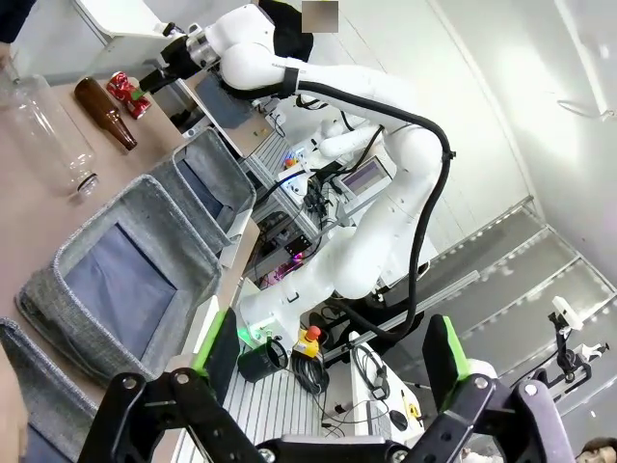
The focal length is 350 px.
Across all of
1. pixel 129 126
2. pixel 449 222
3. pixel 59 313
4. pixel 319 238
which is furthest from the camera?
pixel 449 222

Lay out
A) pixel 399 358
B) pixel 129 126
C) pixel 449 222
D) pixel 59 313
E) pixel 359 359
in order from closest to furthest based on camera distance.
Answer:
pixel 59 313 < pixel 129 126 < pixel 359 359 < pixel 399 358 < pixel 449 222

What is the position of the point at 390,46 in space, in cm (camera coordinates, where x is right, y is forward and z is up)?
(62.5, 212.2, 133.2)

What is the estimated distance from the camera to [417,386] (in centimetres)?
198.6

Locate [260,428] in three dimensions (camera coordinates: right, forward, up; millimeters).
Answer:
(-88, 691, -418)

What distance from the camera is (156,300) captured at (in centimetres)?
51.6

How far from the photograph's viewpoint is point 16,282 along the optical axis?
0.342m

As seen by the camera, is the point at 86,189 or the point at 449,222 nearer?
the point at 86,189

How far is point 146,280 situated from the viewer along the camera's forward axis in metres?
0.519

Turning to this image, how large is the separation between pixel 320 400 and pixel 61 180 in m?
0.864

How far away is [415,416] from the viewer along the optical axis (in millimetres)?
1122

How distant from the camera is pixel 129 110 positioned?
29.09 inches

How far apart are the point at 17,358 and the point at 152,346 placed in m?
0.228

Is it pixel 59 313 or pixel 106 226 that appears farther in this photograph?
pixel 106 226

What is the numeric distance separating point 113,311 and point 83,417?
0.194 metres

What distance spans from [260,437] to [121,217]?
1.731 feet

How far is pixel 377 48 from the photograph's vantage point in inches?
83.54

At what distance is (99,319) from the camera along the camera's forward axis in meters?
0.413

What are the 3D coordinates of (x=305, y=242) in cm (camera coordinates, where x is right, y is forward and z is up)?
(1.7, 136.4, -1.4)

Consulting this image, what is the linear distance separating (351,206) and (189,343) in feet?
3.604

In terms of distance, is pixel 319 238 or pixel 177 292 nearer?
pixel 177 292

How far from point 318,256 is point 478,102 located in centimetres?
230.9

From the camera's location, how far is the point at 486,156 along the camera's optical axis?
250.0 centimetres
